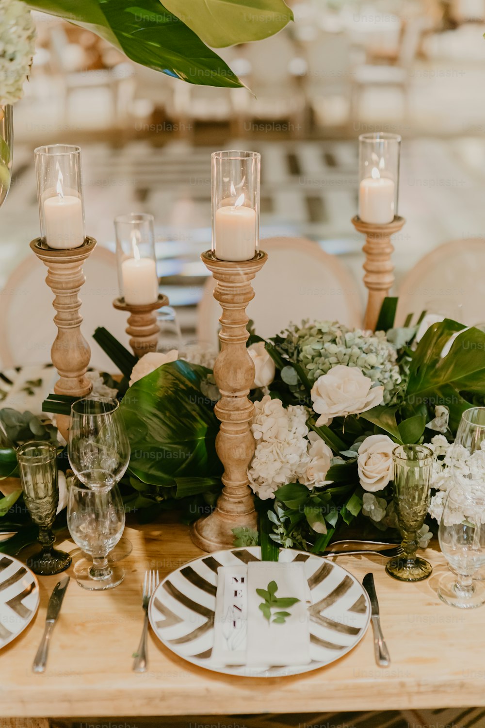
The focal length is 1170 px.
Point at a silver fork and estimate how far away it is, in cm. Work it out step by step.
Pixel: (147, 595)
Edge pixels: (139, 672), (151, 570)
Size in pixels = sqrt((151 - 139)^2 + (672 - 570)^2) = 103 px
True size: about 13.2 cm
Depth = focal length * true size / size in pixels = 1170 * 13.2 / 103 = 149.9 cm
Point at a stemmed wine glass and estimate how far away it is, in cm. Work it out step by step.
Pixel: (100, 450)
Edge pixels: (92, 397), (114, 560)
Size in pixels = sqrt((114 - 92)^2 + (560 - 397)^2) = 164 px
True size: about 21.8 cm
Depth = focal length * true size / size in pixels = 1170 * 21.8 / 164 = 155.5 cm
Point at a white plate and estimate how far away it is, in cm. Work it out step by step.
Pixel: (199, 607)
Edge pixels: (148, 609), (368, 611)
Size in pixels = sqrt((368 - 148)^2 + (611 - 609)^2) = 220 px
True size: about 27.9 cm
Depth = focal length * true size / size in pixels = 1170 * 27.9 / 220 = 148.4 cm
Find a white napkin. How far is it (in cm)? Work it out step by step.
Pixel: (272, 632)
Edge pixels: (277, 563), (278, 665)
Size in pixels = sqrt((278 - 277)^2 + (665 - 563)^2) = 102 px
True size: about 12.5 cm
Depth = focal length * true size / size in pixels = 1170 * 12.5 / 102 = 143.4 cm
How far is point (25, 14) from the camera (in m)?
1.239
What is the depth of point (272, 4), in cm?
128.6
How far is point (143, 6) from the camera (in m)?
1.307
